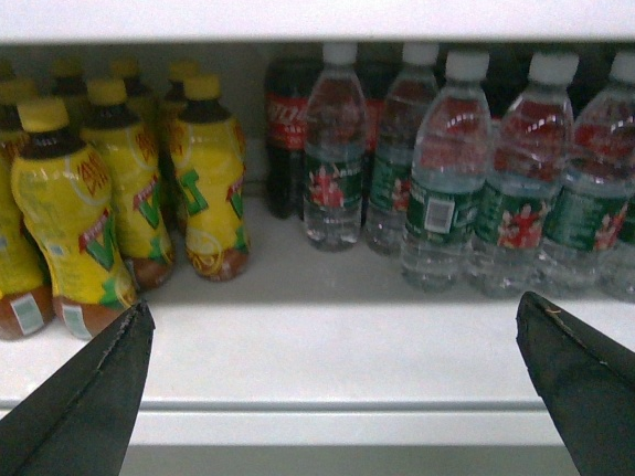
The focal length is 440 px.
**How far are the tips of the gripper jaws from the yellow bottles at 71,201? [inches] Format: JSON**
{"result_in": 11}

